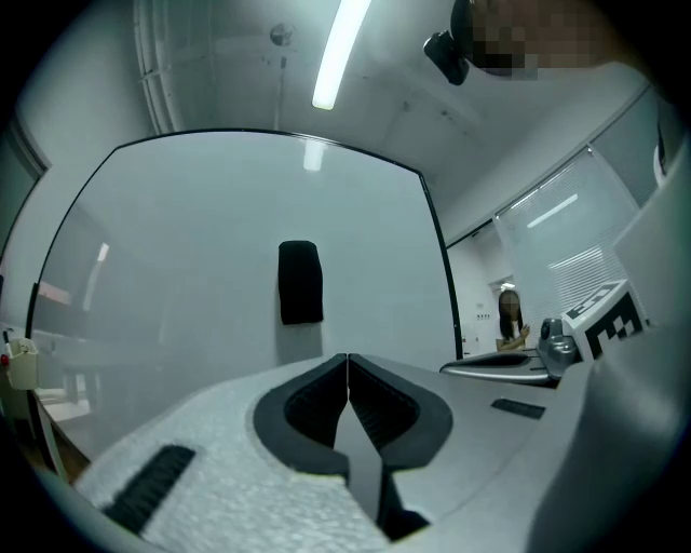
- depth to the spot at pixel (462, 224): 1717 mm.
- 3D distance between the spot at pixel (462, 224) and the eraser at (300, 282): 2230 mm.
- deeper of the spot at pixel (387, 179) and the eraser at (300, 282): The spot at pixel (387, 179).
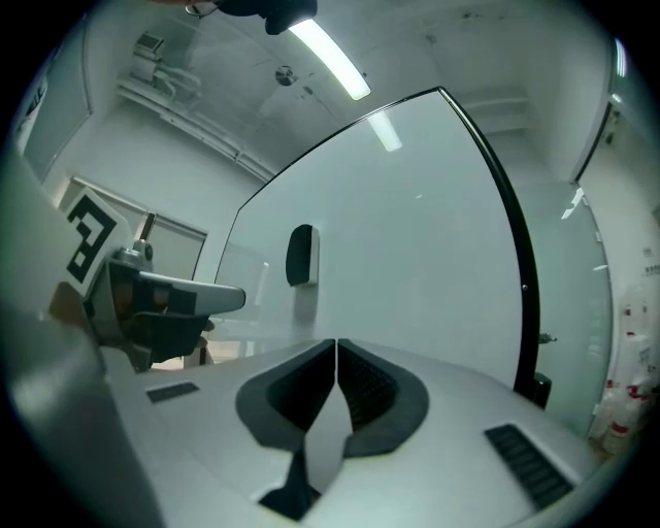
- depth to the spot at pixel (321, 137): 1963 mm.
- 3D distance between the spot at pixel (295, 121) and the eraser at (301, 255): 2511 mm.
- deeper of the eraser at (301, 255) and the spot at pixel (397, 283): The eraser at (301, 255).
